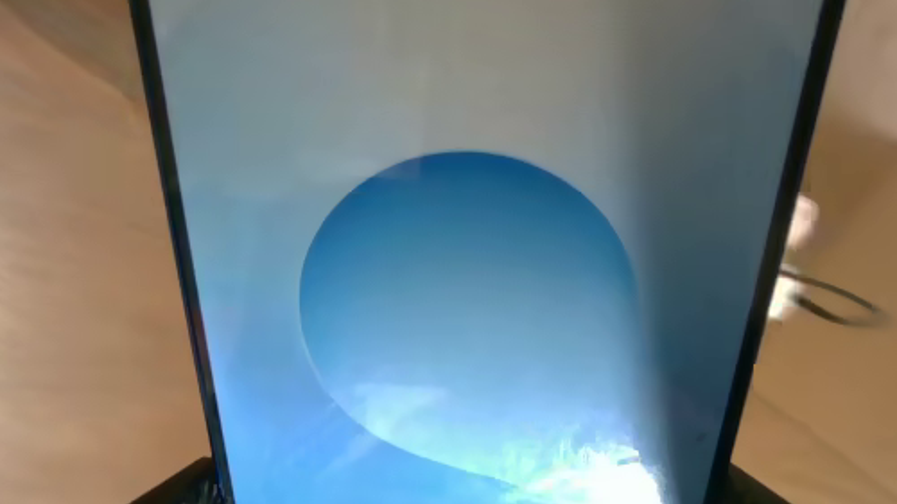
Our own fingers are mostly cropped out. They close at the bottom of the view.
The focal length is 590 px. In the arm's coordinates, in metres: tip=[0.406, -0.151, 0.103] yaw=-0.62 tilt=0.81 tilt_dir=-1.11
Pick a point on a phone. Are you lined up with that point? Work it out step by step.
Phone: at (485, 144)
Going straight down, the gripper lands at: (465, 492)
Offset right in the picture ≈ 0.013 m
Offset up in the picture ≈ 0.055 m
Picture right, in the arm's axes = (cos(yaw), sin(yaw)) = (cos(-0.62), sin(-0.62)) = (0.814, -0.581)
Picture up, in the arm's axes = (-sin(yaw), cos(yaw)) = (0.581, 0.814)
Move = offset right × picture right + offset up × picture up = 0.013 × (0.814, -0.581) + 0.055 × (0.581, 0.814) = (0.043, 0.037) m
Target = tip + move = (0.406, -0.151) + (0.043, 0.037) = (0.449, -0.114) m
Distance to move = √(0.043² + 0.037²) = 0.057 m
Lined up (within 0.02 m)? 0.057 ≥ 0.02, so no
